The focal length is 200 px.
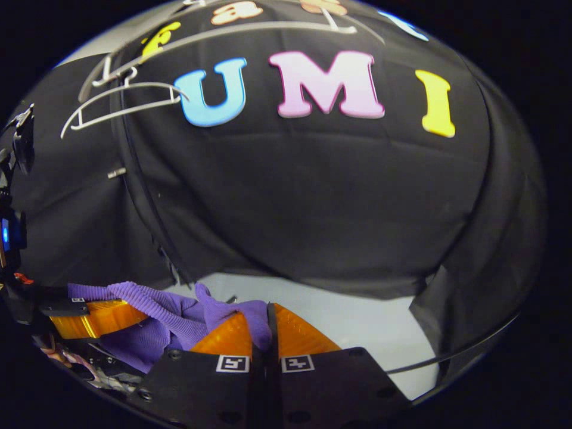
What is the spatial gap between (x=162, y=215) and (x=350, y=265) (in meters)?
0.995

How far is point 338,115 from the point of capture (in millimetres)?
512

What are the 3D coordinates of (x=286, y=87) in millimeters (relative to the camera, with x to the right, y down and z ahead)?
(15, -457, 483)

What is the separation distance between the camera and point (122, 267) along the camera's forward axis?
893 mm

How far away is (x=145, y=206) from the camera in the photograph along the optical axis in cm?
81.3

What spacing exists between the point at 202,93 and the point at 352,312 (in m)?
1.263

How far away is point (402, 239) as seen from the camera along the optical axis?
0.709 metres

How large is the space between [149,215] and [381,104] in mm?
1190

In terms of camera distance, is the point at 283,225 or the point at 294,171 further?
the point at 283,225

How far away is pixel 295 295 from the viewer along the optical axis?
36.72 inches

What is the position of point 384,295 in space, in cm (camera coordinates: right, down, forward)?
(54.6, 48.8, 85.1)

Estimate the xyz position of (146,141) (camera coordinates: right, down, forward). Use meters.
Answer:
(-0.640, -0.401, 0.655)

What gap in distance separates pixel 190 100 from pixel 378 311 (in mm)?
1355

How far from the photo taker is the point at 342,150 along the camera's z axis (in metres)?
0.573

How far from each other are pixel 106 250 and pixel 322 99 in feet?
4.850

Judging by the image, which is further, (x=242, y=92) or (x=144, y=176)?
(x=144, y=176)

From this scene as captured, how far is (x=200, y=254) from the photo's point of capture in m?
1.027

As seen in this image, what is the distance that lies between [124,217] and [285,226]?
900 millimetres

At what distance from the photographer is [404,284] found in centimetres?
86.0

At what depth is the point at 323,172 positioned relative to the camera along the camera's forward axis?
24.67 inches

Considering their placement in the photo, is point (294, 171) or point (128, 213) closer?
point (294, 171)
